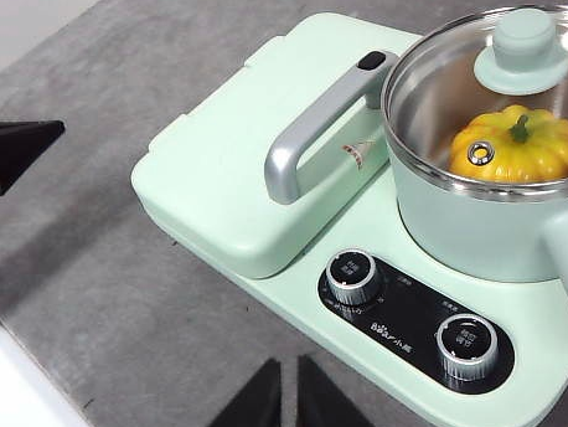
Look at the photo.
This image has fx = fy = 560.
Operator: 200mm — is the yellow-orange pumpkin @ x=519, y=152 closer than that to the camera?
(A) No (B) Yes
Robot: A
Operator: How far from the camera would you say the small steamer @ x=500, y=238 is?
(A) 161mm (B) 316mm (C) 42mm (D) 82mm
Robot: B
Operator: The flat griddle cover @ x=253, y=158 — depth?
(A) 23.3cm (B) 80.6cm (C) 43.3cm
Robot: C
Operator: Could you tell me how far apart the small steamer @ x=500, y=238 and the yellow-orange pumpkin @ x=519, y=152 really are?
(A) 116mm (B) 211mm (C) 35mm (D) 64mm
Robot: D
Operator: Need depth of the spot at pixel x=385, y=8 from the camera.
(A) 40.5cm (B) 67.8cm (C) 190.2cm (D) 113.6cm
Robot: B
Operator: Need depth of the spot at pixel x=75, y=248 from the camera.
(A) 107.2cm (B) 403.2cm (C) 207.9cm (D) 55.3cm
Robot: D
